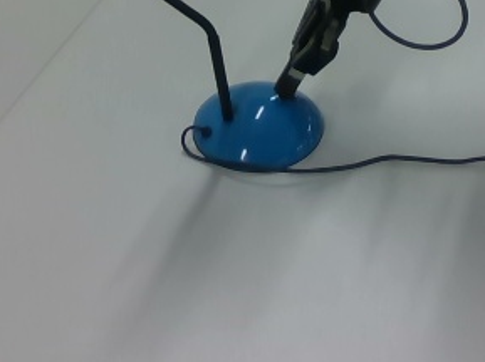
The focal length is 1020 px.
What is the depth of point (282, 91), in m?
1.064
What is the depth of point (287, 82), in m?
1.059
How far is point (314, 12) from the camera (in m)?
1.020
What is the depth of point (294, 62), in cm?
102.8
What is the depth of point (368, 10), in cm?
100.4
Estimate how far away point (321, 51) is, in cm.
98.9
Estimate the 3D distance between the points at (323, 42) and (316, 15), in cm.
3.9
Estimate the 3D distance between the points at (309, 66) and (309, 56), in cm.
3.3
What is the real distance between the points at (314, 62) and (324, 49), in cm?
2.5
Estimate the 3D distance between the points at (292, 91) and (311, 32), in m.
0.073
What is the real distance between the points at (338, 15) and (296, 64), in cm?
6.7
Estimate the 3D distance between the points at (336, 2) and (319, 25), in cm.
3.0
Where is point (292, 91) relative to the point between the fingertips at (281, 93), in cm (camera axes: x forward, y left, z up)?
-1.7, -1.1, 0.3
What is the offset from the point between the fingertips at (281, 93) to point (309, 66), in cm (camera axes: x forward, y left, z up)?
-4.7, -2.6, 2.9
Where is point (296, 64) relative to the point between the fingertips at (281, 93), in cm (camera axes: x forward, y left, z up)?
-5.5, -1.2, 3.1
